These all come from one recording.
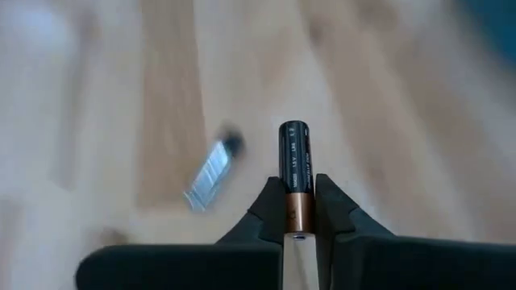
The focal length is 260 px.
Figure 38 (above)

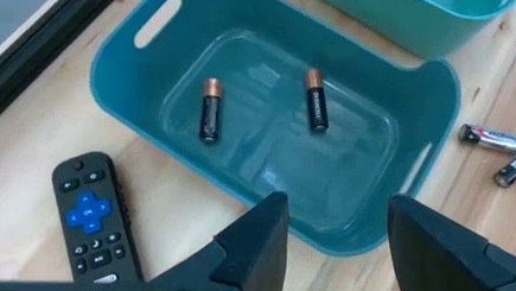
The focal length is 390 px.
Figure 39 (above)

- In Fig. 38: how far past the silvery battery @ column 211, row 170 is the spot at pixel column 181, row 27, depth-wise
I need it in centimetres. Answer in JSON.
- {"result_cm": 6.5}
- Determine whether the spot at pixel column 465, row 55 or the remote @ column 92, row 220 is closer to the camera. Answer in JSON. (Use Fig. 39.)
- {"result": "remote @ column 92, row 220"}
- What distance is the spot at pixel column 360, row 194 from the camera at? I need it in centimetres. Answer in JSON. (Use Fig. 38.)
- {"result_cm": 14.2}
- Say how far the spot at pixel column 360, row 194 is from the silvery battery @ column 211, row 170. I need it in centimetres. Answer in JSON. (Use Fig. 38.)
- {"result_cm": 8.6}
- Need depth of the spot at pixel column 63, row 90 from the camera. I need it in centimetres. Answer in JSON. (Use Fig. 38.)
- {"result_cm": 19.8}
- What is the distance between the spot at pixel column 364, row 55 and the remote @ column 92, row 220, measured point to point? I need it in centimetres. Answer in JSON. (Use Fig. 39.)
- {"result_cm": 21.8}
